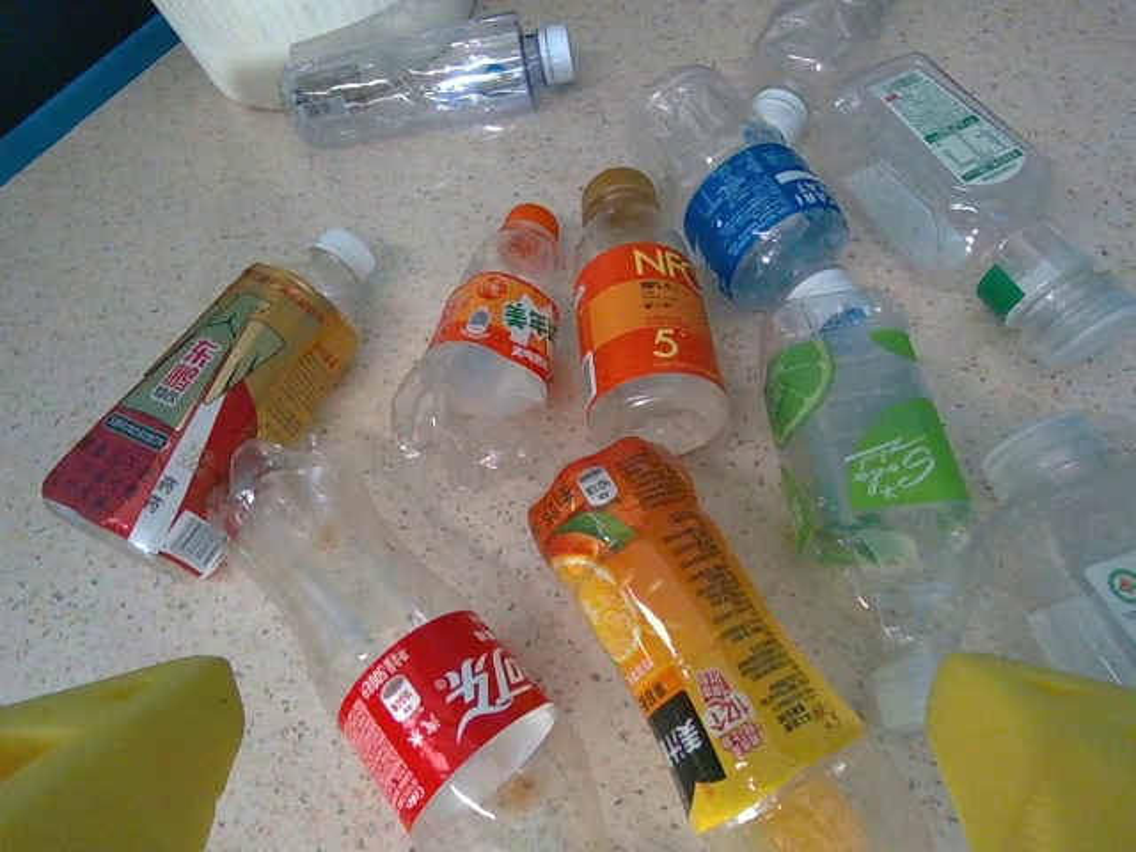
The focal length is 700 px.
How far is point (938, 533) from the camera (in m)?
0.226
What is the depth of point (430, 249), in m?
0.405
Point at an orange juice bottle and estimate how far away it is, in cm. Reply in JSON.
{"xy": [767, 749], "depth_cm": 19.8}
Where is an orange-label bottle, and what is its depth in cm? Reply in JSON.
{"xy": [641, 311], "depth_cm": 28.1}
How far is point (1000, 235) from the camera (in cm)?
29.1
